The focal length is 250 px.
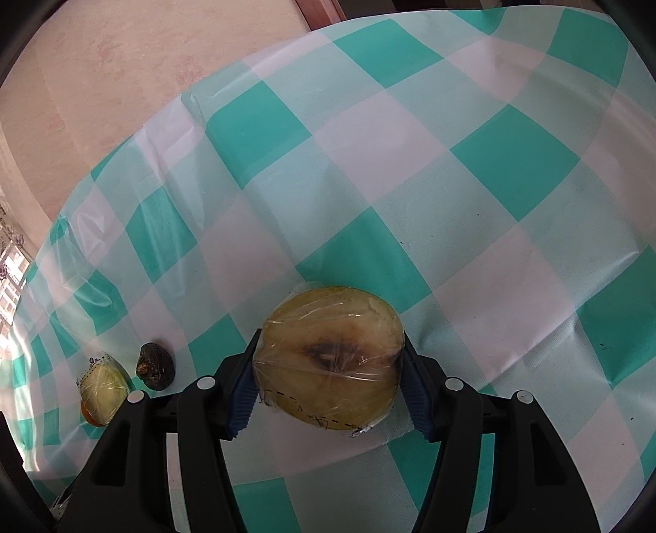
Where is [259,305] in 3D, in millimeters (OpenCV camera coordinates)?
(-45, 21, 157)

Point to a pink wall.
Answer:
[122, 82]

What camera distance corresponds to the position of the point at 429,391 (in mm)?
73

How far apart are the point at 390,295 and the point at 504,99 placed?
141mm

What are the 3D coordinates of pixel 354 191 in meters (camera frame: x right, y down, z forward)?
(0.013, -0.044, 0.134)

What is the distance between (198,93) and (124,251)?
139mm

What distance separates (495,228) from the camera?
0.100 metres

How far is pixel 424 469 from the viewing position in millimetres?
81

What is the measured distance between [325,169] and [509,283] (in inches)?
4.47

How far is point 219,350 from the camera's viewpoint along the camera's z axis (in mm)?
158

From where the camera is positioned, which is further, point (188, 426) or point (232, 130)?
point (232, 130)

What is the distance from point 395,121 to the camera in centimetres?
12.5

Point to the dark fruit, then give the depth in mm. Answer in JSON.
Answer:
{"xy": [156, 367], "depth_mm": 153}

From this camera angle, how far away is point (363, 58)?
0.122 m

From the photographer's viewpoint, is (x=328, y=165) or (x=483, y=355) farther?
(x=328, y=165)

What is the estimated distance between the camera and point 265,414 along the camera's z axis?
0.410 feet

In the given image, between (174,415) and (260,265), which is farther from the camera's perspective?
(260,265)

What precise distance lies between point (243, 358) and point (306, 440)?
59 millimetres

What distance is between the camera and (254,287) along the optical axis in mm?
157
